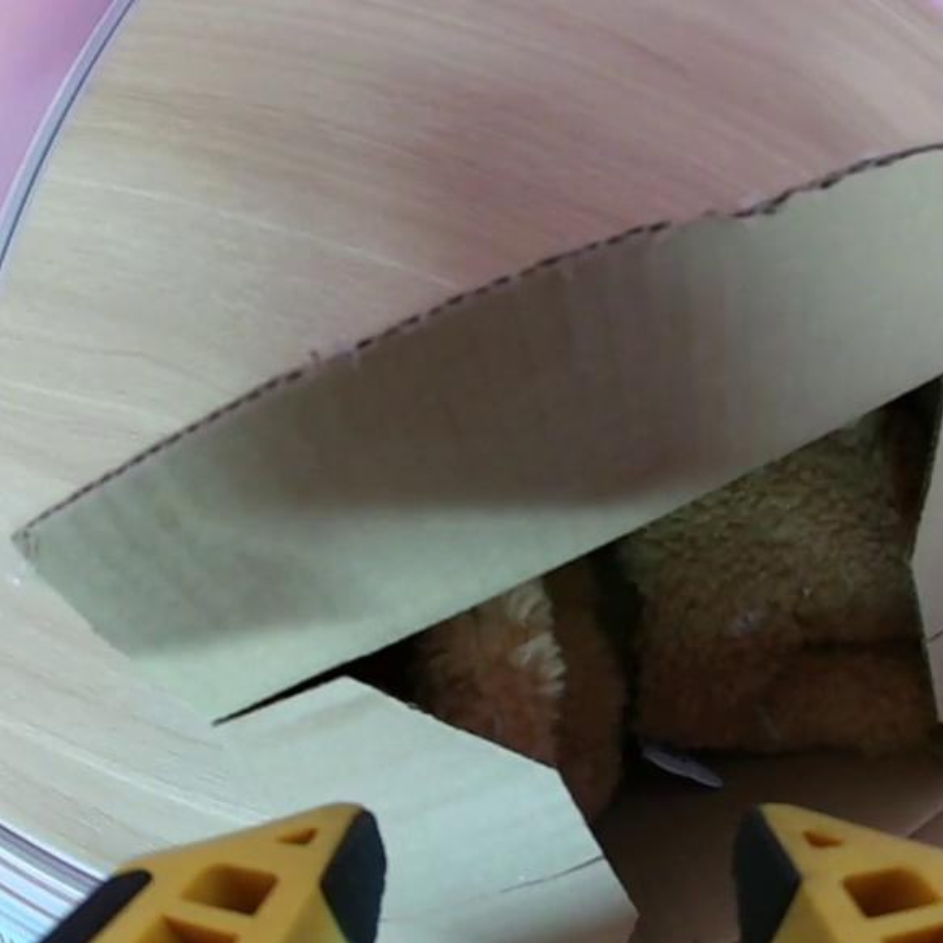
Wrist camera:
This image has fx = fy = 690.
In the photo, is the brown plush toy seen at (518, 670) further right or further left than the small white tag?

left

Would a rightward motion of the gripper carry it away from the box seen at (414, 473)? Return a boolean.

true

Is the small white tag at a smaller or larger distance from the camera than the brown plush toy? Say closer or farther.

farther

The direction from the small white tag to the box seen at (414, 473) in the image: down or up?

up

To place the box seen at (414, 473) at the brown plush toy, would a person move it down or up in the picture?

down

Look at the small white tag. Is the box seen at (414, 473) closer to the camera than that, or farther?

closer

